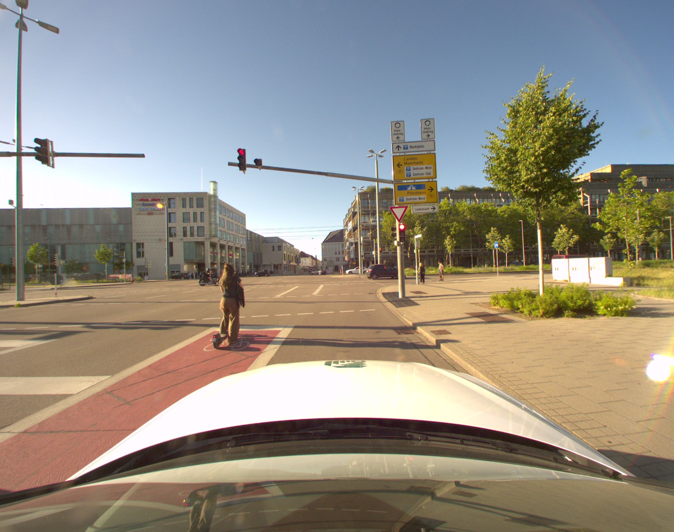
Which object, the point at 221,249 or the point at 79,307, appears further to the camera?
the point at 221,249

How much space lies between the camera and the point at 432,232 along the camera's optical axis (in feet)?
196

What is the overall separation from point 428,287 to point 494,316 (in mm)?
8716

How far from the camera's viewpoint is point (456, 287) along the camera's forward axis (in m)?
14.3

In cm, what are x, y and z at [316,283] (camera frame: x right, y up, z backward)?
(-225, -163, -2227)

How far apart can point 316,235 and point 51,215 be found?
228ft

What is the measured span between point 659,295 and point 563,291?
433 cm

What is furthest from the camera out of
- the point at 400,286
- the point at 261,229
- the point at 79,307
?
the point at 261,229

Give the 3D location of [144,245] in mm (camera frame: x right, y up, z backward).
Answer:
(-47098, 4534, -60373)

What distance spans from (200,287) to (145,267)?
47.7 m

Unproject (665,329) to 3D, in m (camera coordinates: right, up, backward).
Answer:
(5.87, -1.17, -4.58)

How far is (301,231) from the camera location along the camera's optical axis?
36.9m

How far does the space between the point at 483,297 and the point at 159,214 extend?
72.1 m

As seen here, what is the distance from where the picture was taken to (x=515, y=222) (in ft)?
203

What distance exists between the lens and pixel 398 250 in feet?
222

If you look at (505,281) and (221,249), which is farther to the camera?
(221,249)

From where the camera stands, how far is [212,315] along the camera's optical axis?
7966 mm

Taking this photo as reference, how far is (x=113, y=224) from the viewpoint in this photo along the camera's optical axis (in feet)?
198

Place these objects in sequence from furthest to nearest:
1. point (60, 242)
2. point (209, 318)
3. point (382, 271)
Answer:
point (60, 242), point (382, 271), point (209, 318)

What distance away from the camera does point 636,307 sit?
21.2ft

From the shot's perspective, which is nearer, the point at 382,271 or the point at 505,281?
the point at 505,281

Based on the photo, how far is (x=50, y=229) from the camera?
58.9 meters

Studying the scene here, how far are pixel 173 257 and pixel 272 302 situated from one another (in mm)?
62728
